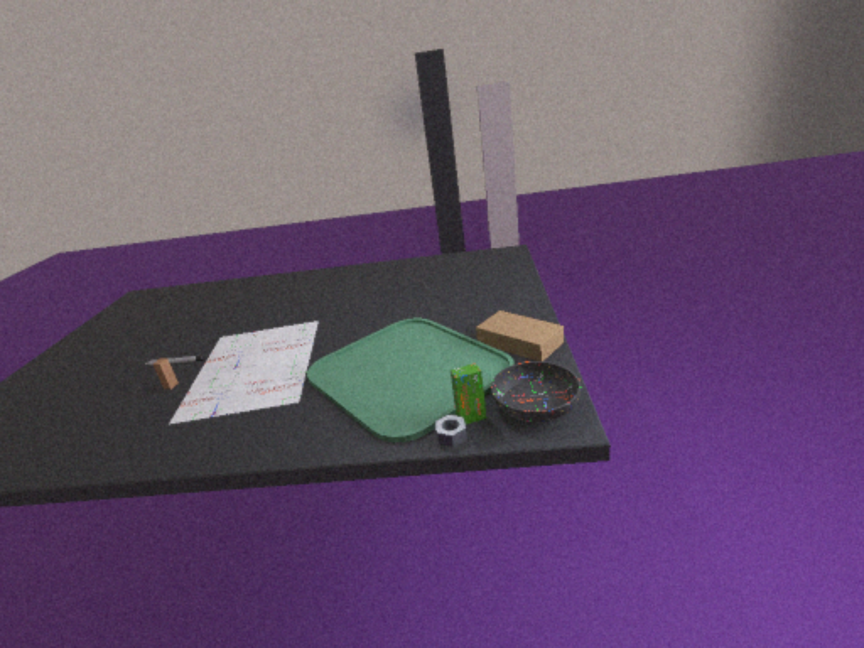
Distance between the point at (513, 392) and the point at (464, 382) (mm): 111
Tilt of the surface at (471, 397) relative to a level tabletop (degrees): 90
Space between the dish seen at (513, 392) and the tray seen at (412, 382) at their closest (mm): 11
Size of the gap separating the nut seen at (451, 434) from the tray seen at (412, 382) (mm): 11
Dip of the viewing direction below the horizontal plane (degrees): 27
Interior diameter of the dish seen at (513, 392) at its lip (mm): 118
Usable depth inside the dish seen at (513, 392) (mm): 27
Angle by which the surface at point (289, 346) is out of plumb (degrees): 90
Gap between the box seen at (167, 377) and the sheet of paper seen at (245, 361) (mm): 31
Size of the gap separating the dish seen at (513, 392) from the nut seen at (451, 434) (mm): 52
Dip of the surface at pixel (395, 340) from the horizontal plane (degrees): 1
